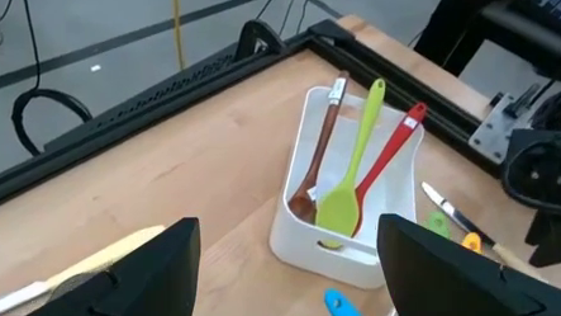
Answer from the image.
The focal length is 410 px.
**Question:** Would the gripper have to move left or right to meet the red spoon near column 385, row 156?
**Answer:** right

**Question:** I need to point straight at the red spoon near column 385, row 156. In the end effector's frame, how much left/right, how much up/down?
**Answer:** right 0.138 m and down 0.095 m

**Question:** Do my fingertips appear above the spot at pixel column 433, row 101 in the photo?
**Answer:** no

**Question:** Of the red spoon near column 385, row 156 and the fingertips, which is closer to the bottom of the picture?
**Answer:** the fingertips

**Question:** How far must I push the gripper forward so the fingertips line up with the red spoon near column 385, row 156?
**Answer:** roughly 0.322 m

